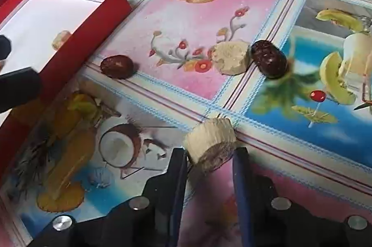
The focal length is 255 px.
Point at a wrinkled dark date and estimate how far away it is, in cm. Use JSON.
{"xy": [268, 58], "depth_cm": 14.5}
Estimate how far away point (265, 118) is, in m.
0.140
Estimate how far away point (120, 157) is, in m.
0.147
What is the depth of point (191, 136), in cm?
12.3
